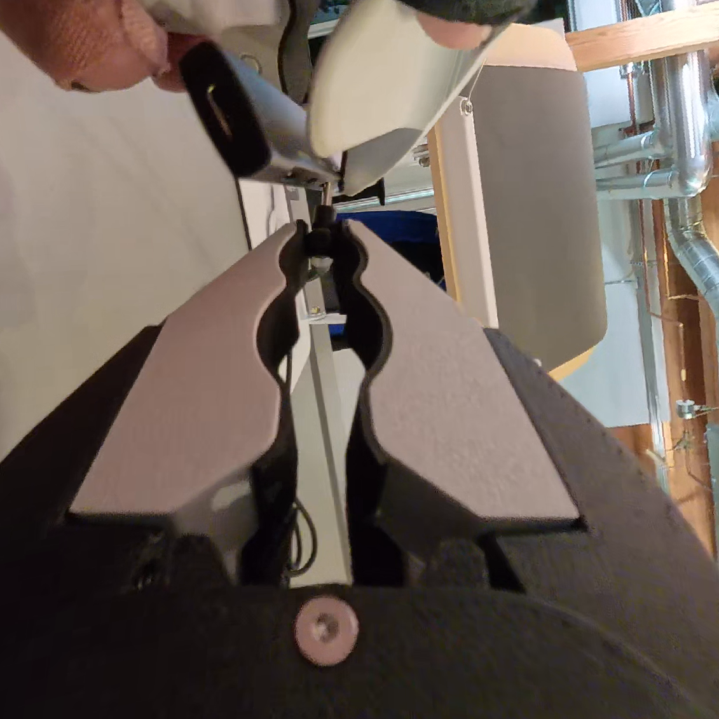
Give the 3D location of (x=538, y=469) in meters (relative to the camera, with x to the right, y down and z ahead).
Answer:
(0.024, 0.014, 0.075)

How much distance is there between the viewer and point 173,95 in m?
0.261

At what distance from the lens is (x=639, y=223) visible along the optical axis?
4.271 metres

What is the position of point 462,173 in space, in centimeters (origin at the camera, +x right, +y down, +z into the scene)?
(7.8, -14.6, 38.0)

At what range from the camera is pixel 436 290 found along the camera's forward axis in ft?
0.345

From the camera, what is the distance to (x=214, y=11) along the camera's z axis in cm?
8.5

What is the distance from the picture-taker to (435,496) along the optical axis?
0.232 ft

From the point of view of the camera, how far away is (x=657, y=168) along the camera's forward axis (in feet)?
11.350

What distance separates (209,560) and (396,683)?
0.023m

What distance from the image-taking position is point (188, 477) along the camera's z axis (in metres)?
0.070

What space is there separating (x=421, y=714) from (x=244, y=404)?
4.4 centimetres

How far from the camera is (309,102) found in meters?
0.077

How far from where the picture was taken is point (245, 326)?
0.093 meters

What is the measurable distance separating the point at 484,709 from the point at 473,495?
0.079 ft

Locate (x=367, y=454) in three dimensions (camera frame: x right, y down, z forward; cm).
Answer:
(0.1, 1.3, 7.7)
